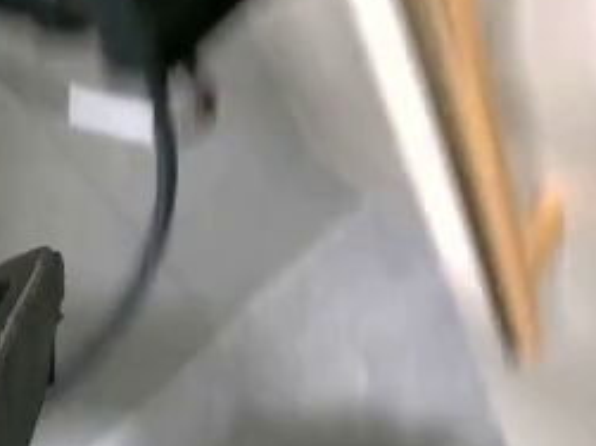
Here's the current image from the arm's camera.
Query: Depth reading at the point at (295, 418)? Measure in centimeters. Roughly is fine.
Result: 85 centimetres.
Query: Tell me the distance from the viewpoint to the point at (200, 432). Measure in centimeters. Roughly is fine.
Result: 89 centimetres.
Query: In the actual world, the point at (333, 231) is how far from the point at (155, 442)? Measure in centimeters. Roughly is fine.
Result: 33 centimetres.
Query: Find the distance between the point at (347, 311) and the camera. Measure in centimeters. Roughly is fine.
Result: 90 centimetres.
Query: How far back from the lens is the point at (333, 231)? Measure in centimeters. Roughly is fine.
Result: 95 centimetres.
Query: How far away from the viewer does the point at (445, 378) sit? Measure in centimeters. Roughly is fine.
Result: 81 centimetres.
